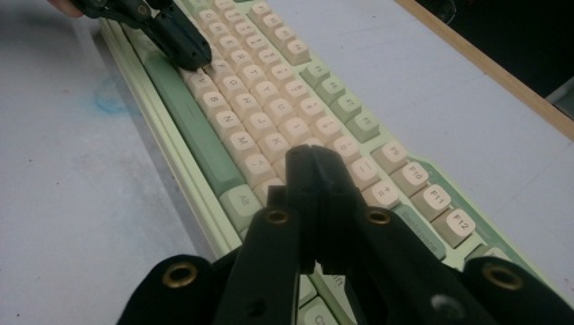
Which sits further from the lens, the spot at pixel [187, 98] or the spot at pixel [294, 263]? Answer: The spot at pixel [187, 98] sits farther back.
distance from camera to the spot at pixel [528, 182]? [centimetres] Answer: About 27 centimeters from the camera.
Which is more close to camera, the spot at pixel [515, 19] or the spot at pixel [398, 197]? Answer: It looks like the spot at pixel [398, 197] is nearer.
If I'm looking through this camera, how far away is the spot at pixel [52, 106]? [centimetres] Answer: It's 20 centimeters away.
